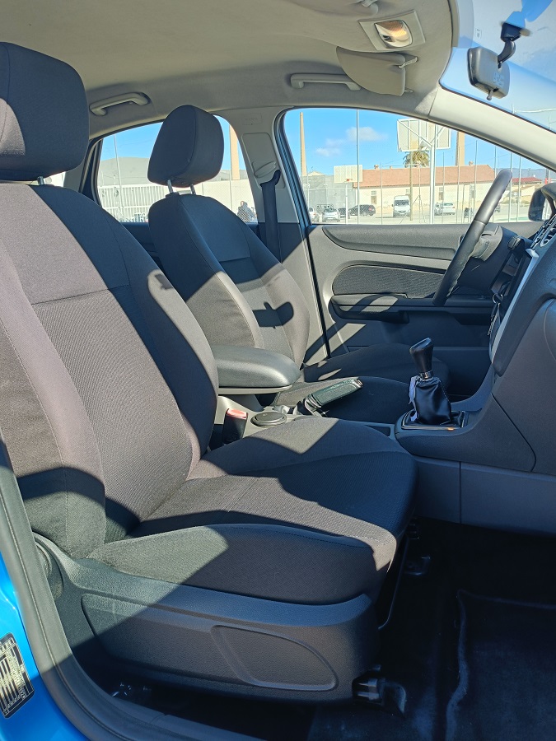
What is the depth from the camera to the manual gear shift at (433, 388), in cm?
118.0
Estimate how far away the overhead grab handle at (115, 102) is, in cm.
175.4
